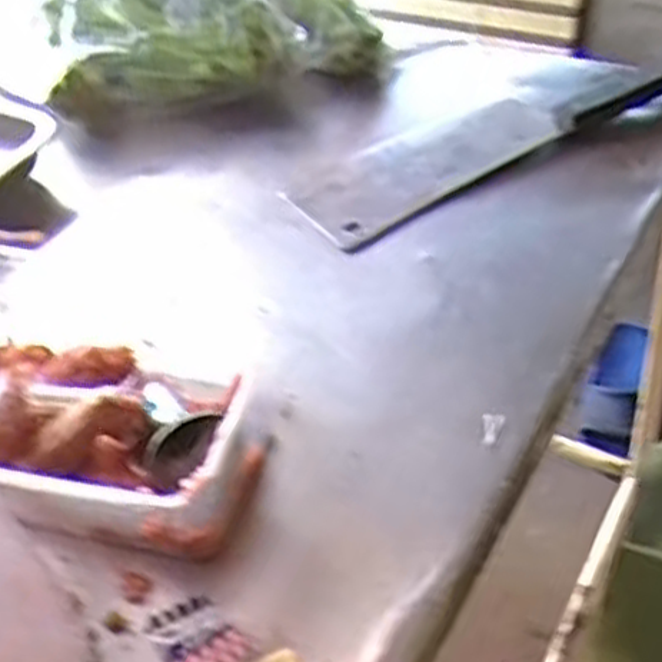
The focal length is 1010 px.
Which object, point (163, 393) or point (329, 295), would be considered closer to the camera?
point (163, 393)

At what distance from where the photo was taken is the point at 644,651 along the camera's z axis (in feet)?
2.129

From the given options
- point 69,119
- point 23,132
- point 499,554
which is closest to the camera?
point 23,132

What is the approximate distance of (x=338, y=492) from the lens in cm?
58.9

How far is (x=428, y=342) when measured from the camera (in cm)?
65.8

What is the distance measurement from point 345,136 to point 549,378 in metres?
0.389

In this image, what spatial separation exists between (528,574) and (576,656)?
681 millimetres

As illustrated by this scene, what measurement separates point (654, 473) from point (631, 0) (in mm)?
1710

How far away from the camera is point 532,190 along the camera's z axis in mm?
756

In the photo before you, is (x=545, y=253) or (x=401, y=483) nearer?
(x=401, y=483)

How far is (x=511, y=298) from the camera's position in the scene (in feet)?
2.203

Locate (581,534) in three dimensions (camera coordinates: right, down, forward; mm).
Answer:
(319, 258, 1293)

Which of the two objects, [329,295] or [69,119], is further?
[69,119]

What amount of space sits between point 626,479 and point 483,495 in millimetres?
617

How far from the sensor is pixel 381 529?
57.1cm

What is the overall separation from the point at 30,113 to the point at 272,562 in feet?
1.472

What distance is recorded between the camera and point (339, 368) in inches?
25.34

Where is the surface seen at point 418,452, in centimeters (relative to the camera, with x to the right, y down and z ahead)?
(5.1, 7.1, 59.8)

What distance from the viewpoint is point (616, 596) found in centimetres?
66.5

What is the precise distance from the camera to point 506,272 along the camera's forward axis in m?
0.685

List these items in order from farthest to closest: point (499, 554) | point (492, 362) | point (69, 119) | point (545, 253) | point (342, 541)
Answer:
point (499, 554) > point (69, 119) > point (545, 253) > point (492, 362) > point (342, 541)

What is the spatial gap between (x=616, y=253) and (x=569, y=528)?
67.2 centimetres

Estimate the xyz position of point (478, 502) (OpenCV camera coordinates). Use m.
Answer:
(0.083, 0.096, 0.569)
